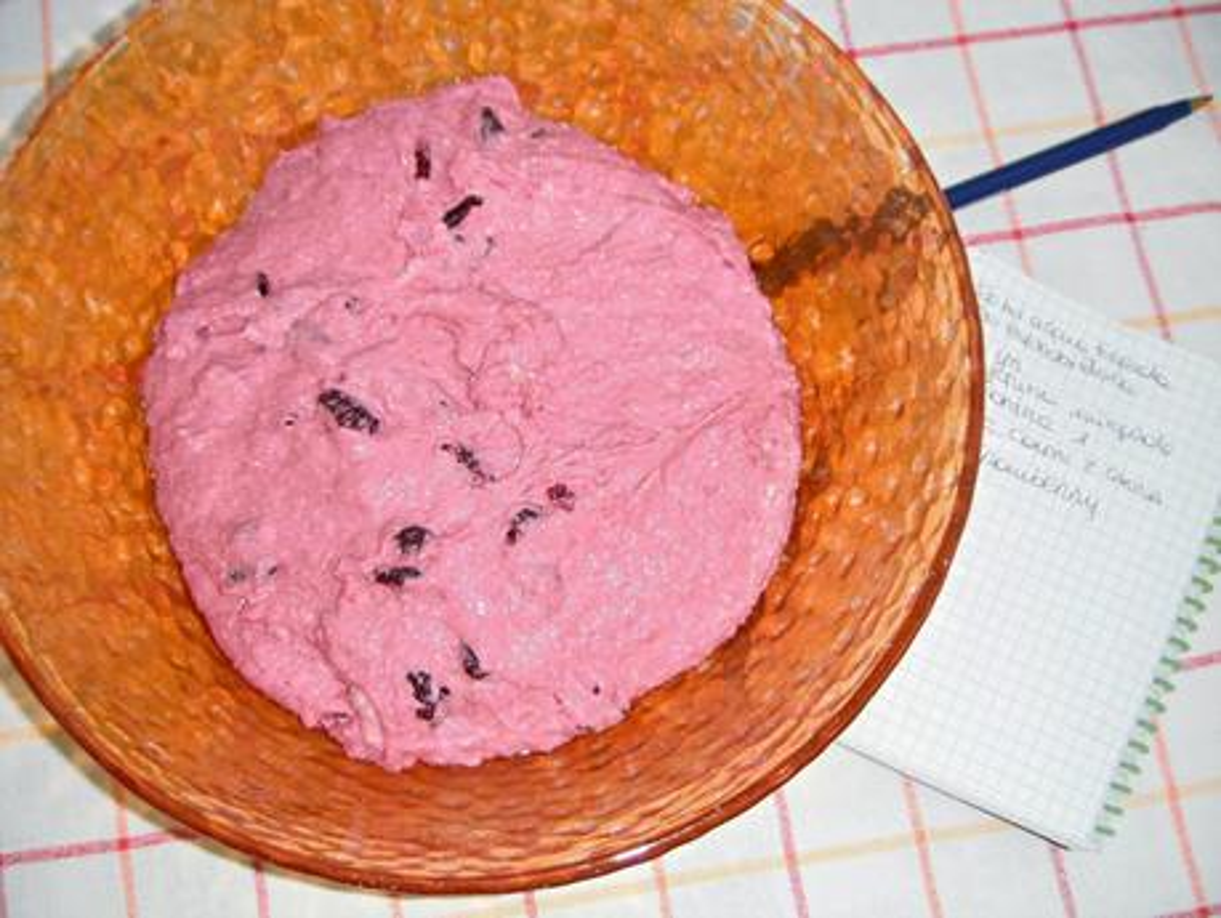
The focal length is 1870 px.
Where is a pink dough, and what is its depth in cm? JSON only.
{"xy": [469, 432], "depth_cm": 50.4}
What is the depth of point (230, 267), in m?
0.528
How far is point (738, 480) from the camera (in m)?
0.516
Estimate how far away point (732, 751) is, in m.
0.500
